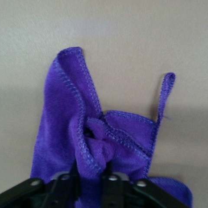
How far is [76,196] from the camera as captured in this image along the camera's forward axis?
0.385 feet

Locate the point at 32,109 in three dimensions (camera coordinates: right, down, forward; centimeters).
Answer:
(-7.1, 0.6, 16.7)

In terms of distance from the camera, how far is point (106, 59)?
154 mm

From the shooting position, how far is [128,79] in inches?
6.08

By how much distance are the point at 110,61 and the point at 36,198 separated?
120 millimetres

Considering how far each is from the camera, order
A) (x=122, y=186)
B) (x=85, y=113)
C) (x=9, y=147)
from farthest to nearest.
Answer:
(x=9, y=147) > (x=85, y=113) > (x=122, y=186)

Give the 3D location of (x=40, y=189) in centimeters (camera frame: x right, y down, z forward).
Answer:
(-4.1, 5.5, 10.8)

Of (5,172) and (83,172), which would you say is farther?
(5,172)

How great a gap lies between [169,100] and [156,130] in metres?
0.031

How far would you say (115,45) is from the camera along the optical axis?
15.1 centimetres

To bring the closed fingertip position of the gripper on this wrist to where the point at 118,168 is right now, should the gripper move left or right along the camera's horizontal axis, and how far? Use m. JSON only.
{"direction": "right", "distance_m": 0.022}

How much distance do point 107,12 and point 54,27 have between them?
5.0 centimetres

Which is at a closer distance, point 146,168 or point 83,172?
point 83,172

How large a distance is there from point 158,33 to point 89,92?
0.080 metres

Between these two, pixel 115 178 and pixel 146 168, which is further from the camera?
pixel 146 168

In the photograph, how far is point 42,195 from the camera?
10.6 cm

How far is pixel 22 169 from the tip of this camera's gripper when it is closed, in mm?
79

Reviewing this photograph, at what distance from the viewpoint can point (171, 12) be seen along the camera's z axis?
0.143m

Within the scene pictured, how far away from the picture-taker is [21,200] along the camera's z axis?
97 millimetres

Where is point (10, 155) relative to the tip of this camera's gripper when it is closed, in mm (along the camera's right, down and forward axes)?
(-89, -6, 13)

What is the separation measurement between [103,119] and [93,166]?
0.151 ft

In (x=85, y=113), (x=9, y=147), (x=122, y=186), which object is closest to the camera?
(x=122, y=186)

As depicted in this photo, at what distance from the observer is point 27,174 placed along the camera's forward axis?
17.8 centimetres

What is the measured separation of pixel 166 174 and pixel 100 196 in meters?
0.083

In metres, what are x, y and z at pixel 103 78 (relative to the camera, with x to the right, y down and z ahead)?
(0.000, -0.024, 0.156)

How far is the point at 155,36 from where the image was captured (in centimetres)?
14.7
